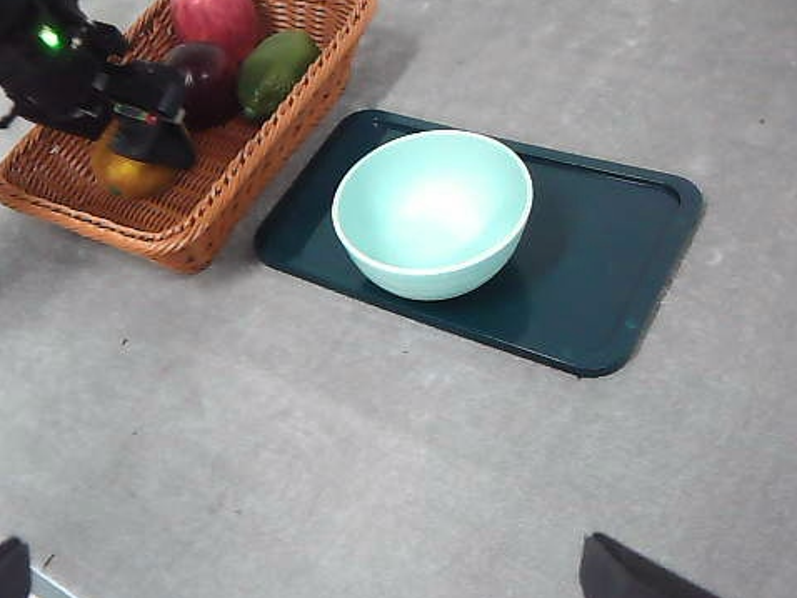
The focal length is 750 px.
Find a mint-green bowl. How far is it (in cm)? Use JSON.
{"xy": [432, 210], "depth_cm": 50.7}
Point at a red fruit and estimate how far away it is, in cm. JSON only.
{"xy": [210, 14], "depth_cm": 59.1}
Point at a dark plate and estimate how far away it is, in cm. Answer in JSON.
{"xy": [592, 297], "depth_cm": 45.8}
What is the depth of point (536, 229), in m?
0.497
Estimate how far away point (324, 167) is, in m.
0.571
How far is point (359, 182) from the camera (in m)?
0.485
